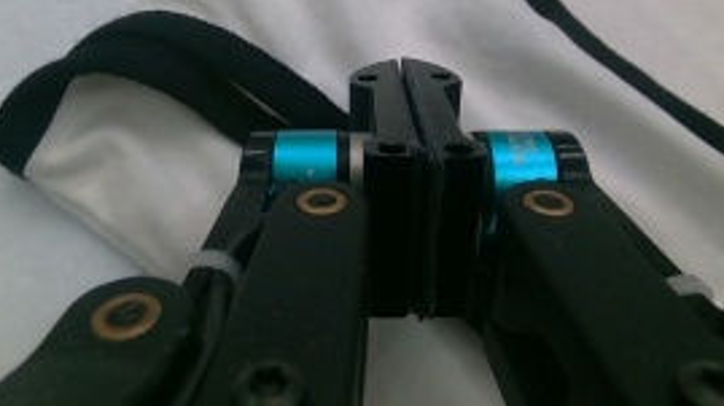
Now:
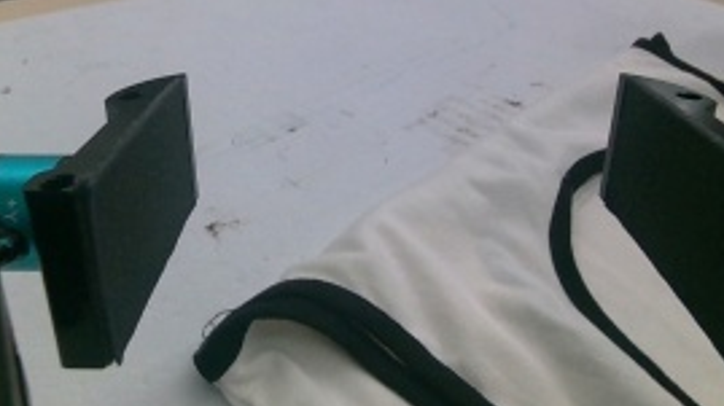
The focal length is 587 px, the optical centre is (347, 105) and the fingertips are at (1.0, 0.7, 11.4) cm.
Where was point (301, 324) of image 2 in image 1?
[133, 81]
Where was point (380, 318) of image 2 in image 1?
[243, 53]
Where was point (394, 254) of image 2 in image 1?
out of view
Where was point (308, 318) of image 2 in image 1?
[140, 70]
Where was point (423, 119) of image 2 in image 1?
out of view
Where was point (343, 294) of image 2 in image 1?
[193, 27]
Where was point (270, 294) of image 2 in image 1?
[94, 39]
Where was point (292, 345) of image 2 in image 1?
[135, 115]
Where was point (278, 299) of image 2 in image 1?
[103, 47]
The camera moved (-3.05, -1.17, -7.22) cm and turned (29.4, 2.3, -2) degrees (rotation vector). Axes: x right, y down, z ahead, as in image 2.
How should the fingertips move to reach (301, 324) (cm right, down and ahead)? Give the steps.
Same point in image 1: (133, 81)
Lens distortion: small
Corrected for the turn = (133, 81) rotated by (-29.4, -2.3, 2) degrees = (73, 398)
Parallax in x = 73 − 301 = -228 px
Pixels from centre = 73 − 347 = -274 px
Depth = (focal length × move right − pixels from centre × move ahead) ÷ parallax = (587 × (-3.05) − (-274) × (-7.22)) ÷ (-228) = (-1790.35 − 1978.28) ÷ (-228) = -3768.63 ÷ (-228) = 16.5 cm
Right of the camera = (x − centre x) × depth ÷ focal length = (301 − 347) × 16.5 ÷ 587 = -1.3 cm
Down from the camera = (y − centre y) × depth ÷ focal length = (324 − 105) × 16.5 ÷ 587 = 6.2 cm
Offset = (right, down, depth) − fingertips = (-1.3, 6.2, 16.5) − (1.0, 0.7, 11.4) = (-2.3, 5.5, 5.1) cm
Would closing now pinch that exact spot? no
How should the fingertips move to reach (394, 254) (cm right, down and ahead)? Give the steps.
Same point in image 1: out of view, so can't triangulate
Depth by eye ≈ 21.5 cm
Right of the camera = (x − centre x) × depth ÷ focal length = (394 − 347) × 21.5 ÷ 587 = 1.7 cm
Down from the camera = (y − centre y) × depth ÷ focal length = (254 − 105) × 21.5 ÷ 587 = 5.5 cm
Offset = (right, down, depth) − fingertips = (1.7, 5.5, 21.5) − (1.0, 0.7, 11.4) = (0.7, 4.8, 10.1) cm
Would closing now pinch that exact spot? no
